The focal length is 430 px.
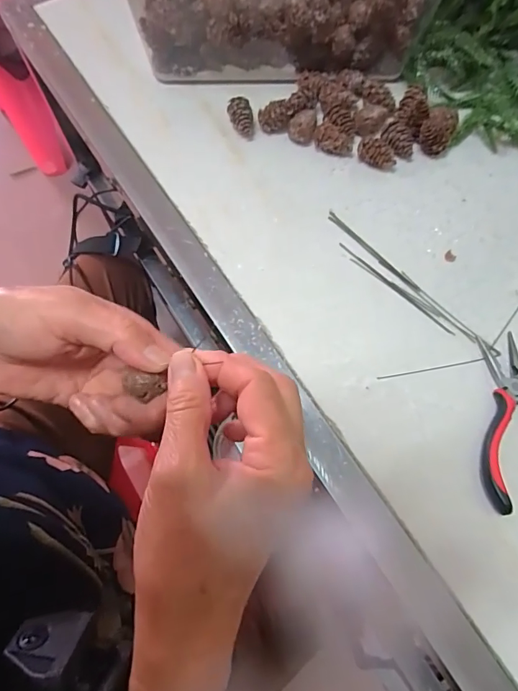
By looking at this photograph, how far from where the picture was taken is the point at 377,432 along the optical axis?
0.309m

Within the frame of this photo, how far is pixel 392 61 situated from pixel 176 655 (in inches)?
19.24

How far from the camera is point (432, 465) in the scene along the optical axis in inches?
11.79

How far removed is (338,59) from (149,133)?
7.70 inches

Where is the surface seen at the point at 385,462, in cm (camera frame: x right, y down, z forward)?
(9.0, 8.3, 30.2)

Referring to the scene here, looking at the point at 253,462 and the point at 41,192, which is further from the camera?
the point at 41,192

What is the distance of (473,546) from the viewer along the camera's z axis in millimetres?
281

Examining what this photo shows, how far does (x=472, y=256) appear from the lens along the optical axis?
0.362m

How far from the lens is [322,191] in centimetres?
37.8

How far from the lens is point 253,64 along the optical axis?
1.333ft

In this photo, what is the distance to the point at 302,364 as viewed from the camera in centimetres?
32.4

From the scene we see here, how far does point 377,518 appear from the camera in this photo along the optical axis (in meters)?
0.287

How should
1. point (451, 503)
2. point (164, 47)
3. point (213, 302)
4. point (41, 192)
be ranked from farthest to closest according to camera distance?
point (41, 192)
point (164, 47)
point (213, 302)
point (451, 503)

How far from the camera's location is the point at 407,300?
348mm

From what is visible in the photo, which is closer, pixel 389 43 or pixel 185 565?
pixel 185 565

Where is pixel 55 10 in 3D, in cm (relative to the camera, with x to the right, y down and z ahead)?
(-22.0, -36.3, 46.4)

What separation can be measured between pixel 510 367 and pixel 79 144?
2.040ft

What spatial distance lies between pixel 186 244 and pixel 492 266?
0.851 ft

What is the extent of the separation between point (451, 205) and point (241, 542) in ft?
1.123

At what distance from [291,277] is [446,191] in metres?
0.167

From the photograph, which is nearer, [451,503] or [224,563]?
[224,563]

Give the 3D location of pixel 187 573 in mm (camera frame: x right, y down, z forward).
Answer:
(-27, 87, 163)

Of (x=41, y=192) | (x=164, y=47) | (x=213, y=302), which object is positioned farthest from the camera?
(x=41, y=192)
